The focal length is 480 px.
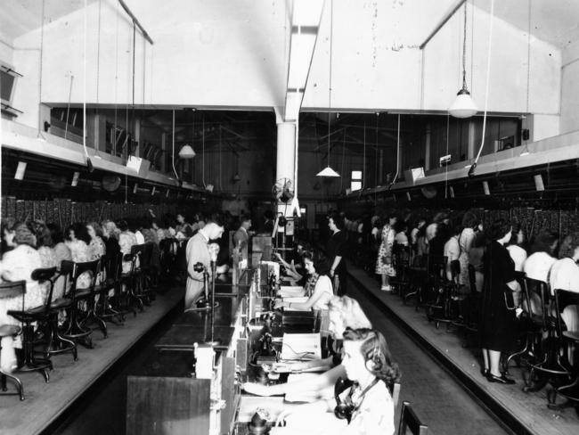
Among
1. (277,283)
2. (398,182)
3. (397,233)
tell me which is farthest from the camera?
(398,182)

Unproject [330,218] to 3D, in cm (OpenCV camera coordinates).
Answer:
(56, 2, 647)

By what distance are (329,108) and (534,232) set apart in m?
4.19

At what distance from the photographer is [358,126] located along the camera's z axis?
1766 centimetres

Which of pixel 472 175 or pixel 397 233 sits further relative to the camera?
pixel 397 233

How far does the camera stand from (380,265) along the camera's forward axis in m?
10.6

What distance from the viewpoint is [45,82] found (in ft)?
29.7

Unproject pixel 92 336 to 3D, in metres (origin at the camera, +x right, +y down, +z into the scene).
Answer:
(-2.59, 1.56, 6.29)

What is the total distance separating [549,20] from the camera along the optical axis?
8336 millimetres

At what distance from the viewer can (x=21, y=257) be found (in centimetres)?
459

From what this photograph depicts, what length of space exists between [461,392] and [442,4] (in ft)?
22.3

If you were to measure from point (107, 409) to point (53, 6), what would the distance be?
7352mm

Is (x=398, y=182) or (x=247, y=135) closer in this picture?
(x=398, y=182)

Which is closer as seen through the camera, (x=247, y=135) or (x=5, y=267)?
(x=5, y=267)

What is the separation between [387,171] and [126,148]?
475 inches

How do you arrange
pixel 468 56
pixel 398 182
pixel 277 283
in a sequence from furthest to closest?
1. pixel 398 182
2. pixel 468 56
3. pixel 277 283

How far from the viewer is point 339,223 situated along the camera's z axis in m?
6.60

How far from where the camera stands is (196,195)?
1752cm

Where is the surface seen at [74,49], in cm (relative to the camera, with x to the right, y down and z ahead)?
(-405, -316, 901)

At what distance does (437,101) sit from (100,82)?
252 inches

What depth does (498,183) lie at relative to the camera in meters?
7.08

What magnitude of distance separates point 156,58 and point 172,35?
544mm

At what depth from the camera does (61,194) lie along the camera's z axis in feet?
28.0
